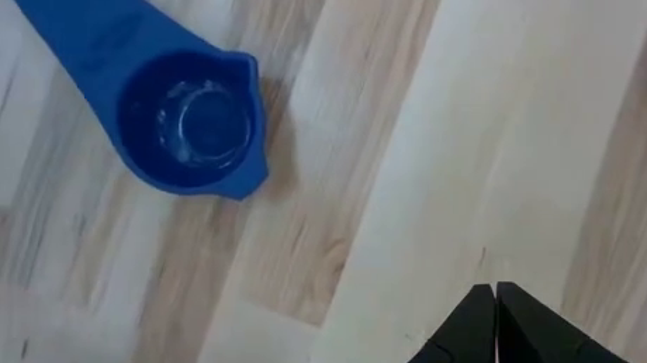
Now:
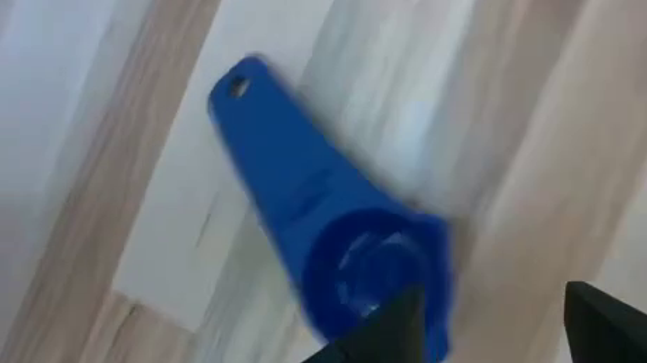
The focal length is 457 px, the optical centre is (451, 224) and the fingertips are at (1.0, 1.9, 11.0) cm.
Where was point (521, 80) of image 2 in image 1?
out of view
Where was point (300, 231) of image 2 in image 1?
[106, 78]
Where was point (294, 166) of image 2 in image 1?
[94, 13]
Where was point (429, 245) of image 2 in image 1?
[242, 82]
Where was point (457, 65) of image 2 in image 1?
out of view
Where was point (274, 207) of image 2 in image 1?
[77, 53]
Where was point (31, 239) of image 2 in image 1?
out of view
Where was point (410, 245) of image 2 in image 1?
[225, 90]
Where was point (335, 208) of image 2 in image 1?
[142, 54]
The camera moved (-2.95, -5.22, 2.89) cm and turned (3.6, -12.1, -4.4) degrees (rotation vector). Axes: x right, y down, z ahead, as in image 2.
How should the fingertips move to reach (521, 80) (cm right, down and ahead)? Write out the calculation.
Match in image 1: out of view, so can't triangulate
Depth by eye ~ 16.5 cm
Right of the camera = (x - centre x) * depth / focal length = (521 - 451) * 16.5 / 457 = 2.5 cm
Down from the camera = (y - centre y) * depth / focal length = (80 - 224) * 16.5 / 457 = -5.2 cm
From the fingertips = (right, down, depth) - fingertips = (2.5, -5.2, 16.5) - (1.0, 1.9, 11.0) = (1.5, -7.1, 5.5) cm
Between the fingers? no
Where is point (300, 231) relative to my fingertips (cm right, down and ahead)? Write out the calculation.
Match in image 1: (106, 78)
Lens distortion: small
Without the rotation = (106, 78) rotated by (-3.6, 12.1, 4.4) degrees = (252, 105)
Parallax in y = 105 - 231 = -126 px
Pixels from centre = 105 - 224 = -119 px
Depth = (focal length * move down - pixels from centre * move ahead) / parallax = (457 * (-5.22) - (-119) * 2.89) / (-126) = (-2385.54 - (-343.91)) / (-126) = -2041.63 / (-126) = 16.2 cm
Right of the camera = (x - centre x) * depth / focal length = (300 - 451) * 16.2 / 457 = -5.4 cm
Down from the camera = (y - centre y) * depth / focal length = (231 - 224) * 16.2 / 457 = 0.2 cm
From the fingertips = (right, down, depth) - fingertips = (-5.4, 0.2, 16.2) - (1.0, 1.9, 11.0) = (-6.4, -1.7, 5.2) cm
Between the fingers? no
